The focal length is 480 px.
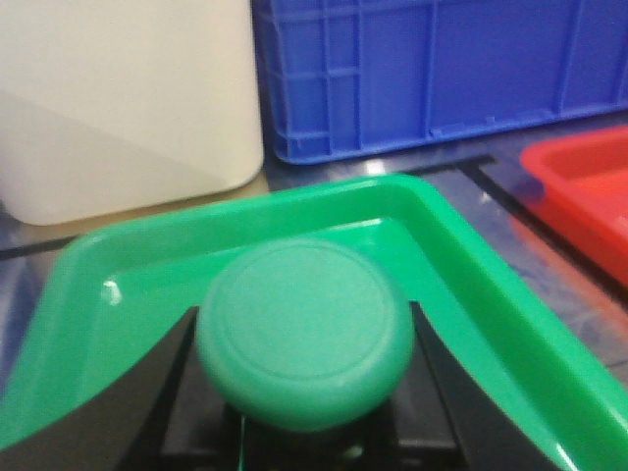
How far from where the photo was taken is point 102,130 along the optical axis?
36.9 centimetres

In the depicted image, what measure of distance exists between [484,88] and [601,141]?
114 mm

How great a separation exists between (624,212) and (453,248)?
150 millimetres

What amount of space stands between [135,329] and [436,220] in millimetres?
203

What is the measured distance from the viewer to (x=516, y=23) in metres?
0.427

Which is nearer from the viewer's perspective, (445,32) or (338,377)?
(338,377)

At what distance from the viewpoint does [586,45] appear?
453mm

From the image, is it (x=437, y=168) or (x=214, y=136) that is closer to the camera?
(x=214, y=136)

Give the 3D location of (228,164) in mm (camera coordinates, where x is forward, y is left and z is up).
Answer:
(416, 63, 43)

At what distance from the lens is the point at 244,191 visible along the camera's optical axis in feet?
1.418

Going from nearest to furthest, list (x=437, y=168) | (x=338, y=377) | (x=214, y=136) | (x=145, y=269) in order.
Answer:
(x=338, y=377) → (x=145, y=269) → (x=214, y=136) → (x=437, y=168)

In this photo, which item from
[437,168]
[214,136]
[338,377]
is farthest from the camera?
[437,168]

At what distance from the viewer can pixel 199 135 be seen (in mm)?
391

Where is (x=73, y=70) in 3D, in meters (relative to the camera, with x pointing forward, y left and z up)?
(0.341, 0.160, 0.101)

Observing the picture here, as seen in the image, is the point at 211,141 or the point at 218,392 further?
the point at 211,141

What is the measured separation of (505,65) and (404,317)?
430 millimetres

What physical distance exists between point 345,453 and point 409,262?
0.246 meters

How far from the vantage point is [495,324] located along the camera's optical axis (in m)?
0.256

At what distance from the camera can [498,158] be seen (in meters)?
0.438

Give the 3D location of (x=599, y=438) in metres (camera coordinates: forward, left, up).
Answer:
(0.194, -0.119, -0.090)

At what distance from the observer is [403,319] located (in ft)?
0.268

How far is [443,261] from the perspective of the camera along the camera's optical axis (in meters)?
0.307

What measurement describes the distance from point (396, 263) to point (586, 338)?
0.114 meters
